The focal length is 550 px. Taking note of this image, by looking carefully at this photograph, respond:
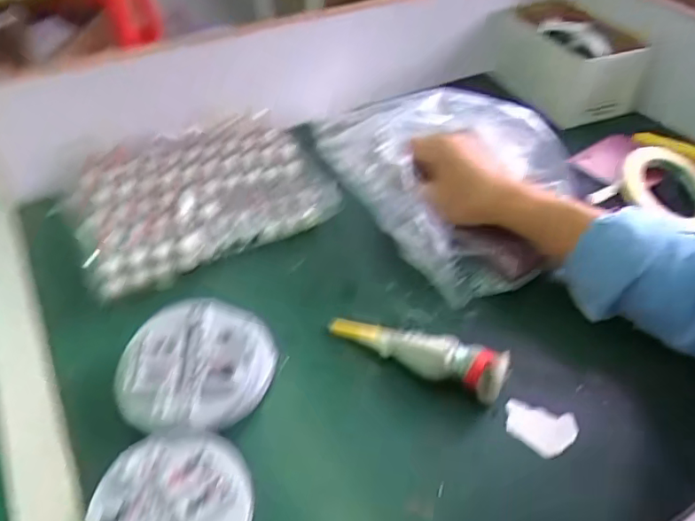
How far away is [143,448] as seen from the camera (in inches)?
15.13

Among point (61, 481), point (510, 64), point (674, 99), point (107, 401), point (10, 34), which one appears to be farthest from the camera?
point (10, 34)

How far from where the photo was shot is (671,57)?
67.4cm

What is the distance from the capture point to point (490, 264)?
1.668 feet

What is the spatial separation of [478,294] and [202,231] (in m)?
0.268

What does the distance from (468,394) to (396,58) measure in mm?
522

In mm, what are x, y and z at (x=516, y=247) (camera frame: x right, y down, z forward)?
(156, -12, 510)

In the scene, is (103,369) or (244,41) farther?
(244,41)

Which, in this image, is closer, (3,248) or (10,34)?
(3,248)

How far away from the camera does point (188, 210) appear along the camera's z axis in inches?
21.22

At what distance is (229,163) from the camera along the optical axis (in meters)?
0.622

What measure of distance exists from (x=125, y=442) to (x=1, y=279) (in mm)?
230

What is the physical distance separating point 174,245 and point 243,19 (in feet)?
4.698

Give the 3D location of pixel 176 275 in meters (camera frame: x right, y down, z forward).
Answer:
(-0.161, 0.014, 0.521)

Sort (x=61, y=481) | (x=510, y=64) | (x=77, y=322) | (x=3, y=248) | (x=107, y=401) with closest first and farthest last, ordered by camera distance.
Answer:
1. (x=61, y=481)
2. (x=107, y=401)
3. (x=77, y=322)
4. (x=3, y=248)
5. (x=510, y=64)

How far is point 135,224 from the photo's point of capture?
0.540m

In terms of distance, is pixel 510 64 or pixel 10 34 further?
pixel 10 34

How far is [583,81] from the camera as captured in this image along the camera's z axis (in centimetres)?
69.2

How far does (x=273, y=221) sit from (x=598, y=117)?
49.6 cm

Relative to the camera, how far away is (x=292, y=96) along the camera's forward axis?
2.804 feet

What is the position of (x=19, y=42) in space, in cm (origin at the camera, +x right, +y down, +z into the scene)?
(-85.0, -56.6, 142.7)

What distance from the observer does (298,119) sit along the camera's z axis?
0.906 metres
